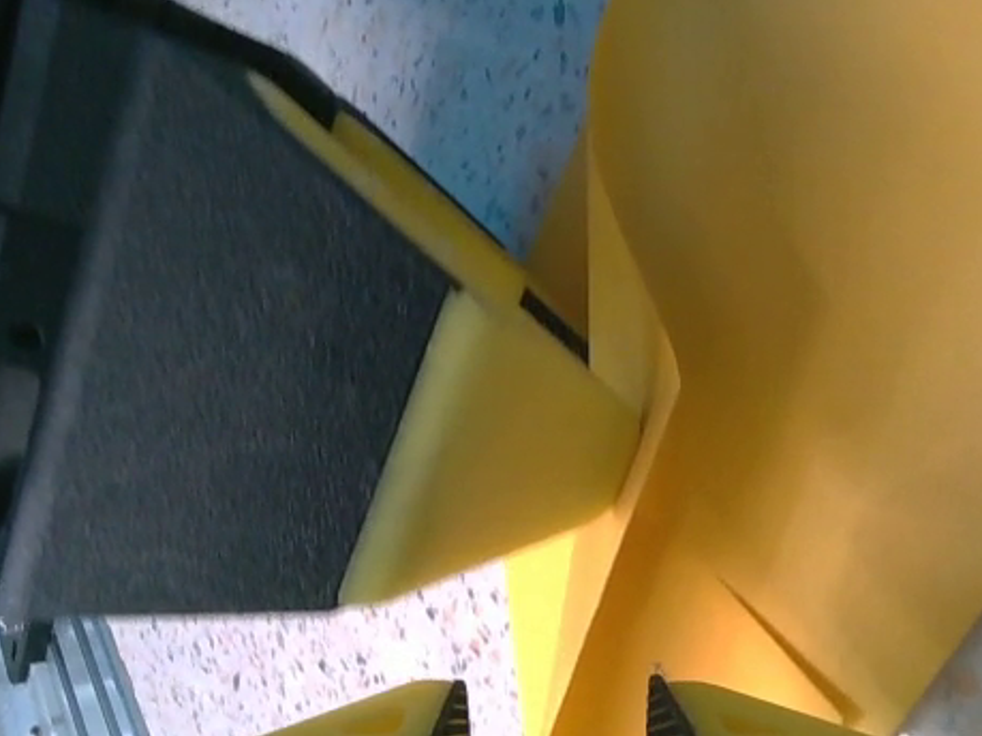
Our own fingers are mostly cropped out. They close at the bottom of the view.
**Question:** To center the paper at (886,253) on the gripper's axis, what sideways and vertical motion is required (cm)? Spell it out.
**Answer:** right four centimetres, up four centimetres

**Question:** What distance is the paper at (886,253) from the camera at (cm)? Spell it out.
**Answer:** eleven centimetres

